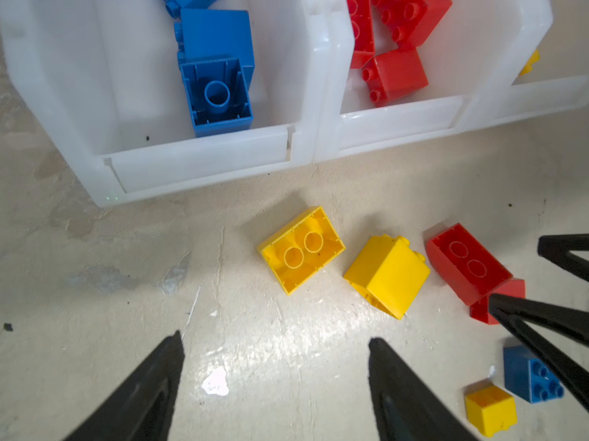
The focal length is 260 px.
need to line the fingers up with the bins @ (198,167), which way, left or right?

left

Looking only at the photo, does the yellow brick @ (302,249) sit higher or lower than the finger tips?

Higher.

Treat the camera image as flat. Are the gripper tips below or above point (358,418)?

Above.

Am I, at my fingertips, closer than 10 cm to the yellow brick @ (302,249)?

Yep.

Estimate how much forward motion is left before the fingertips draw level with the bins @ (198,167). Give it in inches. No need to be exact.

3

